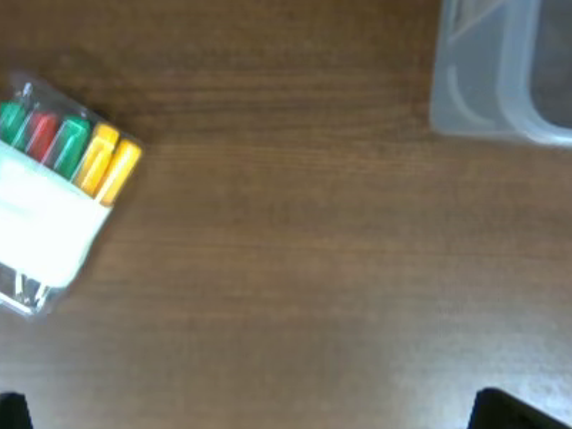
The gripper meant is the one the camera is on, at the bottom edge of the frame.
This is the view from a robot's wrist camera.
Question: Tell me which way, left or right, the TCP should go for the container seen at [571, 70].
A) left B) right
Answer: B)

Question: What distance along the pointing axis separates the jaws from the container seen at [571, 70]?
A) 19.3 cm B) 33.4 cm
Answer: A)

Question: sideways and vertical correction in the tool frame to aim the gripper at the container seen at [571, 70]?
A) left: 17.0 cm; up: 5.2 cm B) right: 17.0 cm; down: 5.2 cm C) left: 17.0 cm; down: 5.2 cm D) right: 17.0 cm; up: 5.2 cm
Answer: D)

